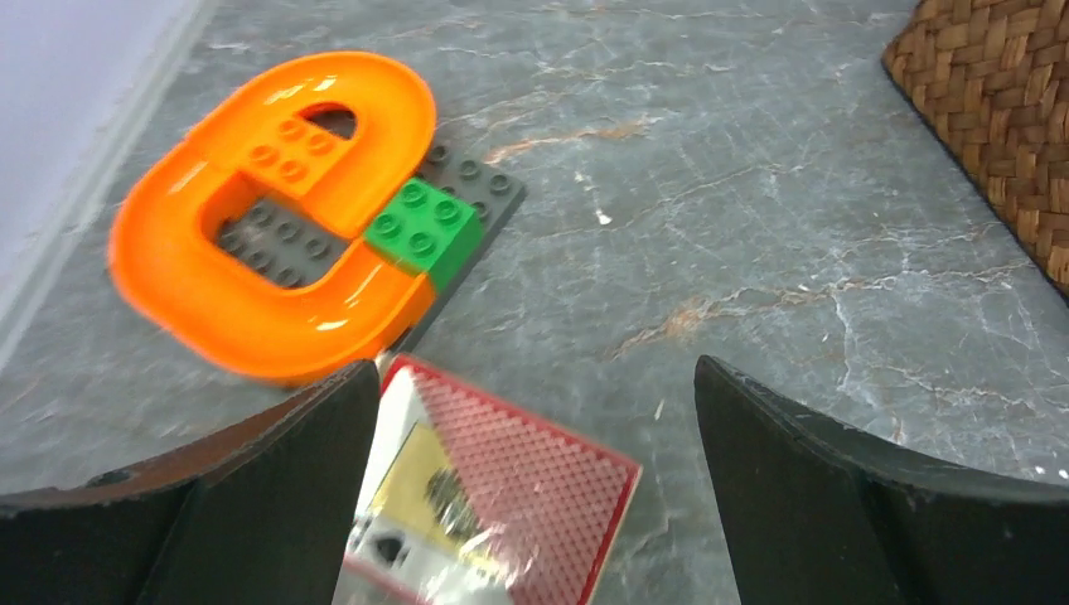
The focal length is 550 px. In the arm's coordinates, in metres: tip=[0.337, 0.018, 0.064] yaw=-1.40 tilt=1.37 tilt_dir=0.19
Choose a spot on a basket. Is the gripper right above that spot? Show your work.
Basket: pixel (977, 53)
Spot straight below the gripper: (546, 424)
Offset right in the image ~ 0.176 m
Offset up in the image ~ 0.135 m
Image right, in the arm's axes = (cos(yaw), sin(yaw)) = (cos(-1.40), sin(-1.40)) = (0.170, -0.985)
Image up, in the arm's axes = (-sin(yaw), cos(yaw)) = (0.985, 0.170)
Move = offset right * image right + offset up * image up = 0.176 * (0.170, -0.985) + 0.135 * (0.985, 0.170) = (0.163, -0.150) m
Target = tip + move = (0.337, 0.018) + (0.163, -0.150) = (0.500, -0.132) m
Length of the move = sqrt(0.163**2 + (-0.150)**2) = 0.222 m
Lined up (within 0.02 m)? 0.222 >= 0.02, so no
